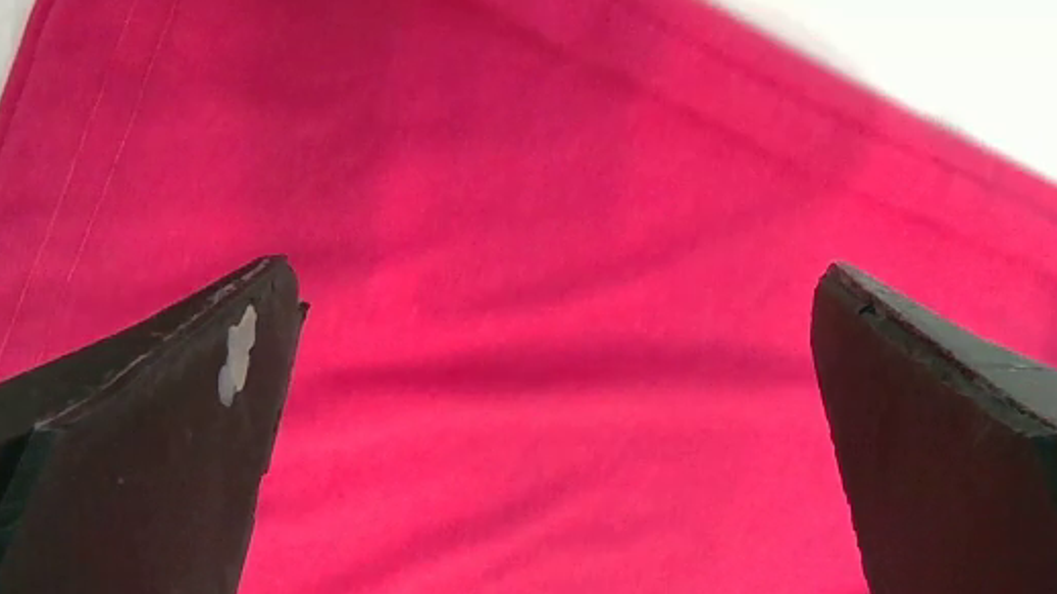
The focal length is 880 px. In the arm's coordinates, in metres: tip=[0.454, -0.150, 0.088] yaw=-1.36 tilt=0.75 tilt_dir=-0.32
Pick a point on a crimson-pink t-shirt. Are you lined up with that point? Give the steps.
Crimson-pink t-shirt: at (543, 150)
Going straight down, the gripper lands at: (424, 191)
Gap right in the picture ≈ 0.031 m
Gap up in the picture ≈ 0.008 m
Picture right, in the arm's axes = (cos(yaw), sin(yaw)) = (cos(-1.36), sin(-1.36)) = (0.209, -0.978)
Picture up, in the arm's axes = (-sin(yaw), cos(yaw)) = (0.978, 0.209)
Move = gap right × picture right + gap up × picture up = 0.031 × (0.209, -0.978) + 0.008 × (0.978, 0.209) = (0.014, -0.029) m
New position = tip + move = (0.454, -0.150) + (0.014, -0.029) = (0.468, -0.179) m
Distance to move = √(0.014² + (-0.029)²) = 0.032 m
Lined up (within 0.02 m)? 0.032 ≥ 0.02, so no
